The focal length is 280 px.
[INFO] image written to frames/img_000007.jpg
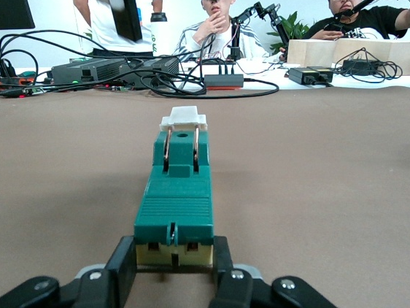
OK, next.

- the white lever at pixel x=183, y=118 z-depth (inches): 9.3
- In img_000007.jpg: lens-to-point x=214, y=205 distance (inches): 8.4
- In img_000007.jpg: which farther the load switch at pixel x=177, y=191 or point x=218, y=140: point x=218, y=140
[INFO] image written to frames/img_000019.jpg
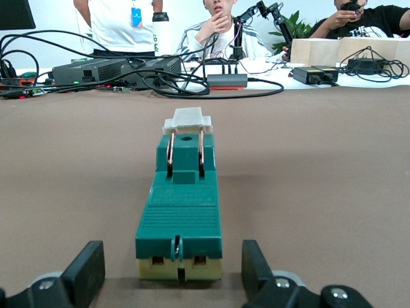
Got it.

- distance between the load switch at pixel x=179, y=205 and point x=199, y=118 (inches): 3.6
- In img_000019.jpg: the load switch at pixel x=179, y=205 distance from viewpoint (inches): 6.3
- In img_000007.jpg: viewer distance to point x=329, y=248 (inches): 6.7
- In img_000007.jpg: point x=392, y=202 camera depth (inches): 8.5
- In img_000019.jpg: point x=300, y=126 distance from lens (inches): 15.0
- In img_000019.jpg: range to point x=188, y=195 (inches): 6.6
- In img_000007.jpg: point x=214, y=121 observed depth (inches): 16.4
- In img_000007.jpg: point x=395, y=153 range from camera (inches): 11.8
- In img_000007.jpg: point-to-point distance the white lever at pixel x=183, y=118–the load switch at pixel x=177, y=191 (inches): 3.2
